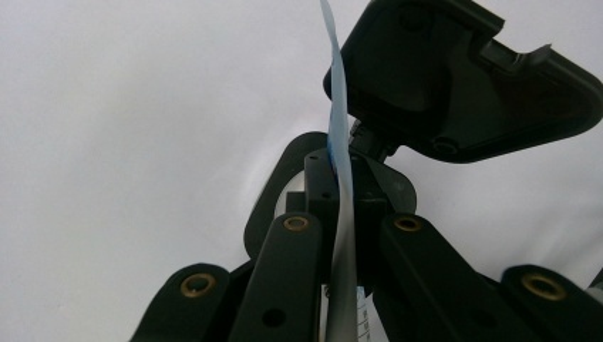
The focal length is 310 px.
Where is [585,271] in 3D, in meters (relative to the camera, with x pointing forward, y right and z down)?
(0.257, 0.238, 0.084)

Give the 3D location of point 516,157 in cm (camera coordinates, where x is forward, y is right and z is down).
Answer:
(24.6, 17.3, -1.1)

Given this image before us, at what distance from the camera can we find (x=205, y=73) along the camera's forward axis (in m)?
0.223

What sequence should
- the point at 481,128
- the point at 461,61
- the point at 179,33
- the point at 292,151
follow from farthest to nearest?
the point at 179,33
the point at 292,151
the point at 481,128
the point at 461,61

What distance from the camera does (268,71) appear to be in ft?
0.743

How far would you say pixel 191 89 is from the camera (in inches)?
8.76

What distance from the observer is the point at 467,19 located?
0.075m

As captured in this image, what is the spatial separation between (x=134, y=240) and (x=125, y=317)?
58 mm

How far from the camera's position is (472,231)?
0.246 m

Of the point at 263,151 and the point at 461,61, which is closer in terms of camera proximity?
the point at 461,61

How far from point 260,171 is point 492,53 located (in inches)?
6.76

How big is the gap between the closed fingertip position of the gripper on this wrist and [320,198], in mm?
28

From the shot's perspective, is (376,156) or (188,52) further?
(188,52)

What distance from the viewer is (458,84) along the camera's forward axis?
0.316 ft

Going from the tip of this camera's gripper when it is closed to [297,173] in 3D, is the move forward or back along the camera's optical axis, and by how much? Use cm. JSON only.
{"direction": "forward", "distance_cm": 3.4}

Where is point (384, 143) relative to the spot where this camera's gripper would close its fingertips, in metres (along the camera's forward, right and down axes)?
(0.035, 0.029, -0.015)

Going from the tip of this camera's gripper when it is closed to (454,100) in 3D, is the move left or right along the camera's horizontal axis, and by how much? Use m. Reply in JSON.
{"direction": "right", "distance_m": 0.042}

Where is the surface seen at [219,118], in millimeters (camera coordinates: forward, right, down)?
(225, -60, -38)

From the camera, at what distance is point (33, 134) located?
215mm

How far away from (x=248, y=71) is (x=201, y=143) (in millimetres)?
62

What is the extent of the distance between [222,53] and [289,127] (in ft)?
0.236

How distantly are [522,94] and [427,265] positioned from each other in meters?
0.061

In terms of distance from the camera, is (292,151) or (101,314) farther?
(101,314)

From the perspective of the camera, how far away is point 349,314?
8.0 centimetres

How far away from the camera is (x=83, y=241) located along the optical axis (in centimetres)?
22.2

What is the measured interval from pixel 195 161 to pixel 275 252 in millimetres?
176

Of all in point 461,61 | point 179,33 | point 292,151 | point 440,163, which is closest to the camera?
point 461,61
